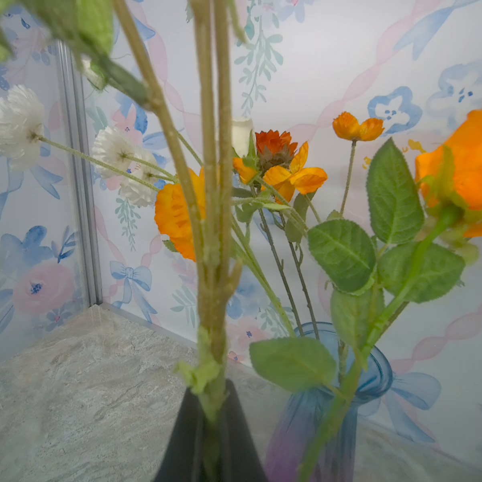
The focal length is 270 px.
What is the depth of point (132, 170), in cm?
30.4
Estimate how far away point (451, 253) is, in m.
0.15
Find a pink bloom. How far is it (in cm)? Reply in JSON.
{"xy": [44, 286], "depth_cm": 64.7}
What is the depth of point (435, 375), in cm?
41.7
